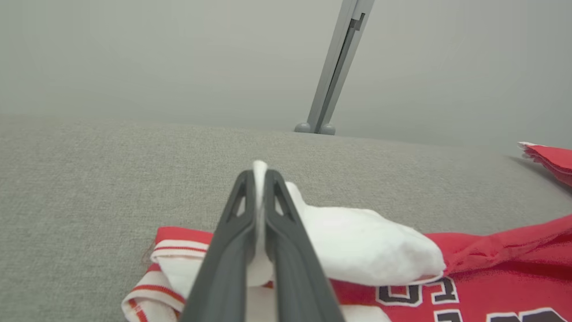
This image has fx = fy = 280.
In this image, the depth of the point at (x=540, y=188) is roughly 0.40 meters.
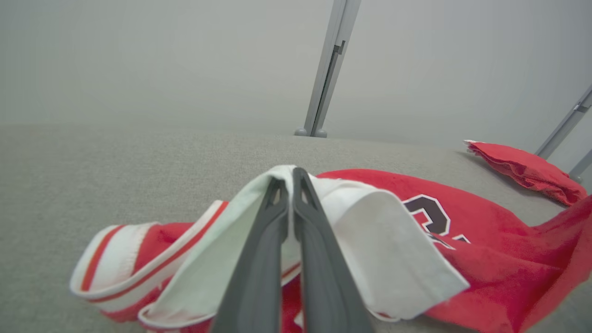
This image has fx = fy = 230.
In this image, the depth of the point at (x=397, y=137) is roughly 0.81 meters.
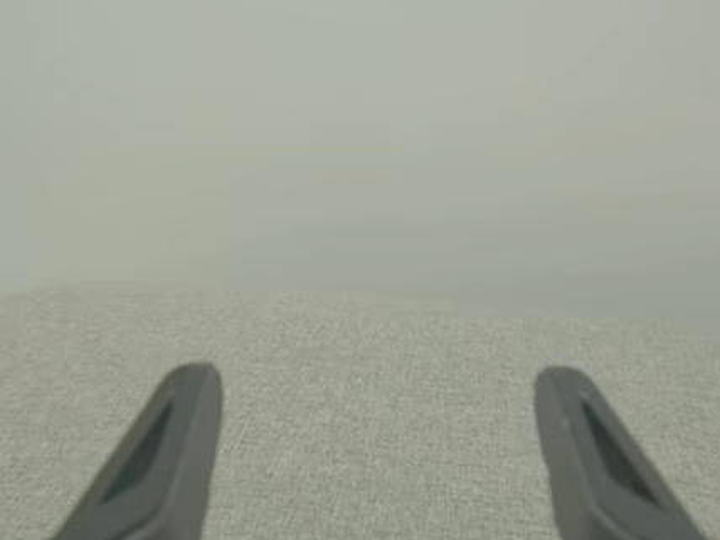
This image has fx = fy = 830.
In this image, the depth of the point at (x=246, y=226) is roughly 0.82 meters.
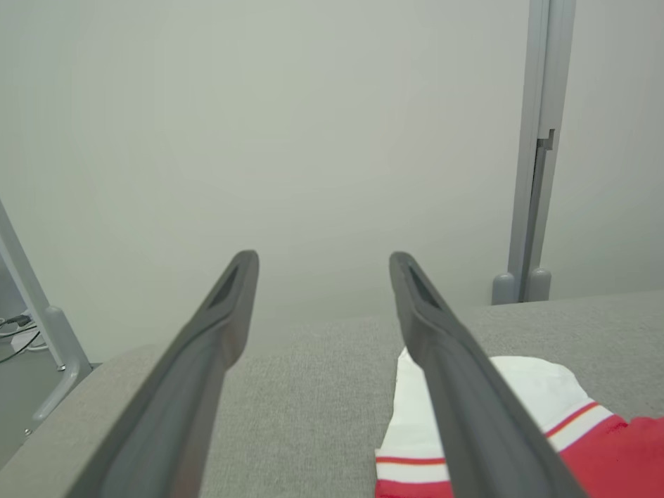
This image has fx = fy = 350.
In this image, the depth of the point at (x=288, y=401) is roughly 0.30 meters.
